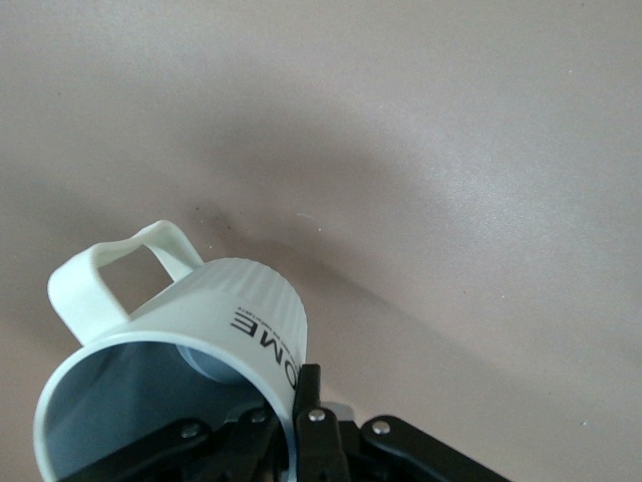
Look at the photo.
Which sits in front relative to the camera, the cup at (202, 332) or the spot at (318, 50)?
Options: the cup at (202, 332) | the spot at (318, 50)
the cup at (202, 332)
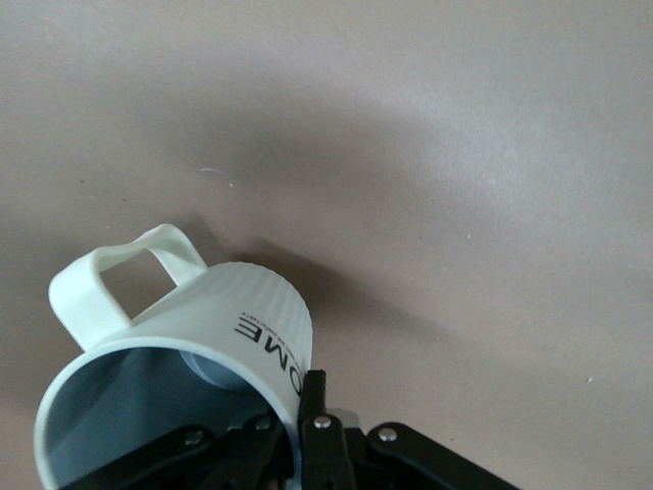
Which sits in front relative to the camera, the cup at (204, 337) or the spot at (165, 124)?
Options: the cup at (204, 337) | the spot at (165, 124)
the cup at (204, 337)
